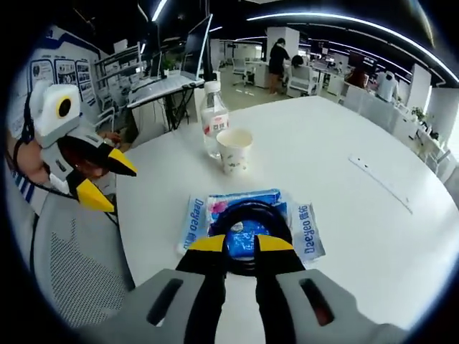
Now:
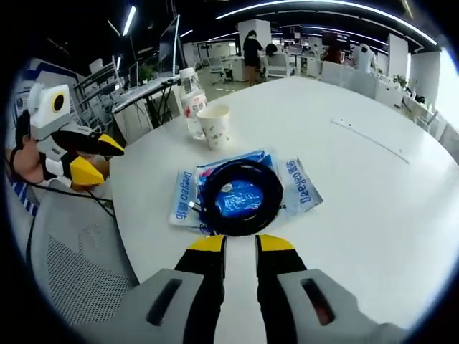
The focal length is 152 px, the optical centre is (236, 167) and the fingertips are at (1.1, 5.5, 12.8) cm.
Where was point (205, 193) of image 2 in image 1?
[216, 230]
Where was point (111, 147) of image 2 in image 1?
[122, 166]
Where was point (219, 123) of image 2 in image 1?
[239, 153]
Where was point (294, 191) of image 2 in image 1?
[301, 240]
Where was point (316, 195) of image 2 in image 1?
[320, 248]
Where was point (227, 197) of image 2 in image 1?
[237, 236]
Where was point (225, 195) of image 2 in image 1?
[235, 234]
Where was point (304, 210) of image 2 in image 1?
[306, 260]
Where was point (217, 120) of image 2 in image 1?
[237, 150]
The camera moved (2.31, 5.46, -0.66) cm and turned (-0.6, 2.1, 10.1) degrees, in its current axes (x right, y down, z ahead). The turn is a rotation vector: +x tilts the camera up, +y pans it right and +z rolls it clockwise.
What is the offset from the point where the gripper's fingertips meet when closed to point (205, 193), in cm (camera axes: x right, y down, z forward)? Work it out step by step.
Match in image 1: (216, 230)
Lens distortion: too large to triangulate
Depth by eye ≈ 20.0 cm
Right of the camera = (x - centre x) × depth / focal length = (205 - 236) × 20.0 / 152 = -4.1 cm
Down from the camera = (y - centre y) × depth / focal length = (193 - 167) × 20.0 / 152 = 3.4 cm
From the fingertips = (right, down, depth) - fingertips = (-4.1, 3.4, 20.0) - (1.1, 5.5, 12.8) = (-5.2, -2.1, 7.2) cm
Between the fingers? no
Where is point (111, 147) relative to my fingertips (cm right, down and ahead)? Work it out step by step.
Match in image 1: (122, 166)
Lens distortion: too large to triangulate
Depth by eye ≈ 15.7 cm
Right of the camera ≈ -17.5 cm
Down from the camera ≈ -2.9 cm
From the fingertips = (right, down, depth) - fingertips = (-17.5, -2.9, 15.7) - (1.1, 5.5, 12.8) = (-18.6, -8.4, 2.9) cm
Between the fingers? no
